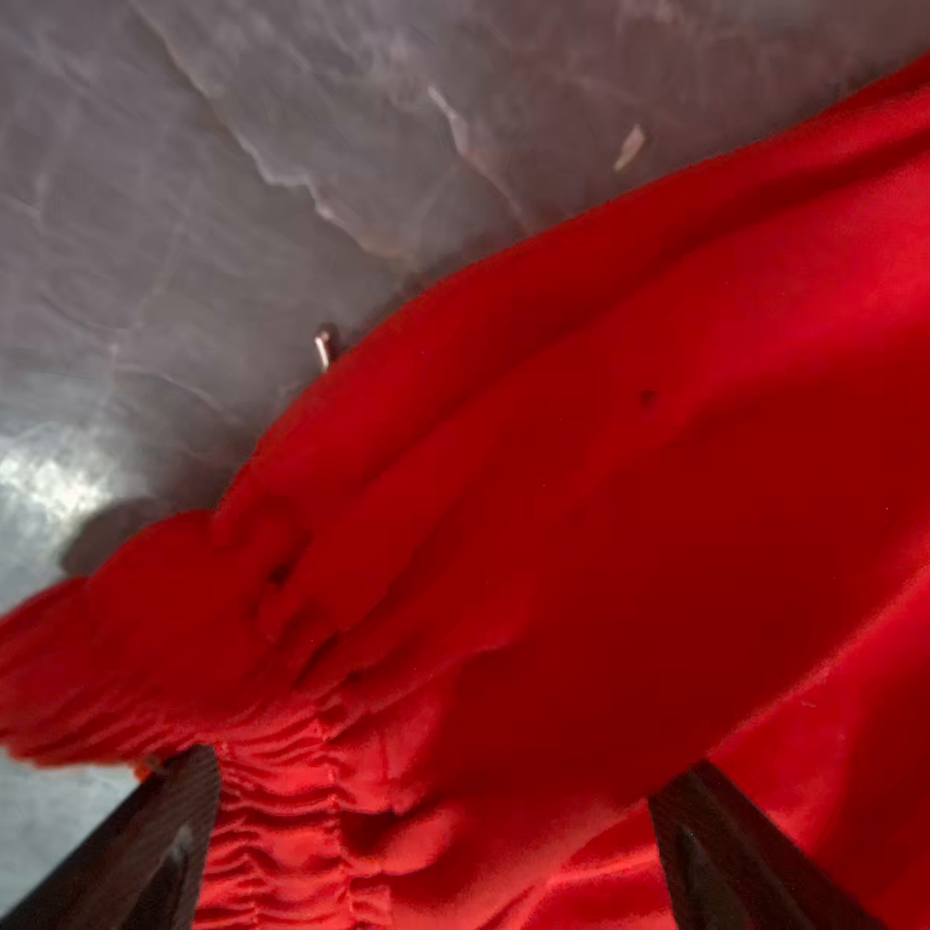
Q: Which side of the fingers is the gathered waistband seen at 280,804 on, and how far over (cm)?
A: Approximately 2.4 cm left.
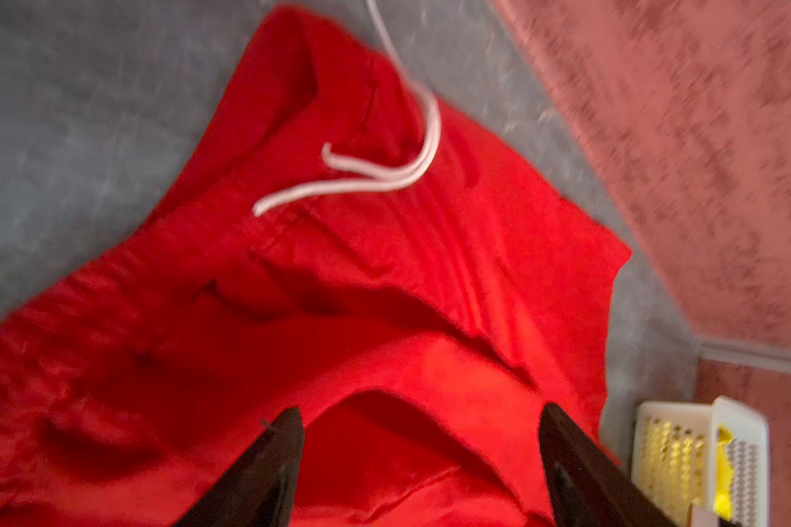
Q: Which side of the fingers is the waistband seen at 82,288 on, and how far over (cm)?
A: Approximately 15.2 cm left.
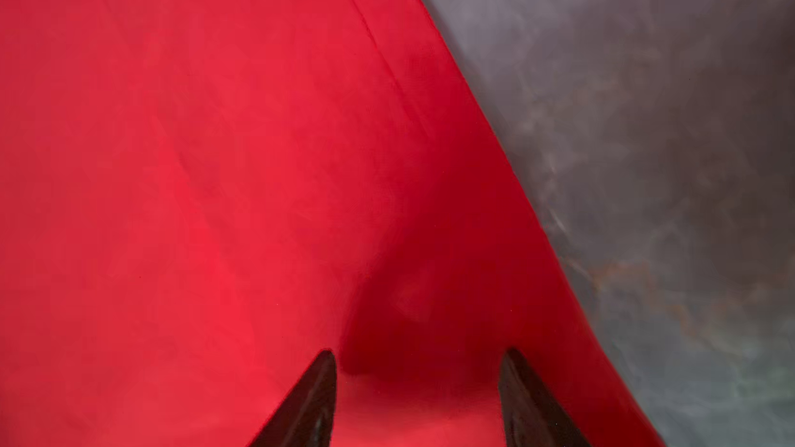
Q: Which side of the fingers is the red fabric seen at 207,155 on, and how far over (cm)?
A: Approximately 6.9 cm left.
